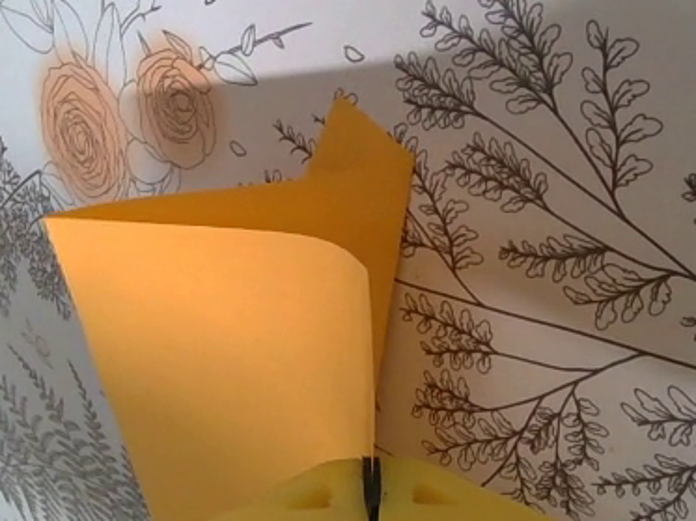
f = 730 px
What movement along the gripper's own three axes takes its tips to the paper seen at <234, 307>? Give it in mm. left: 22 millimetres, then up: 8 millimetres, then forward: 33 millimetres
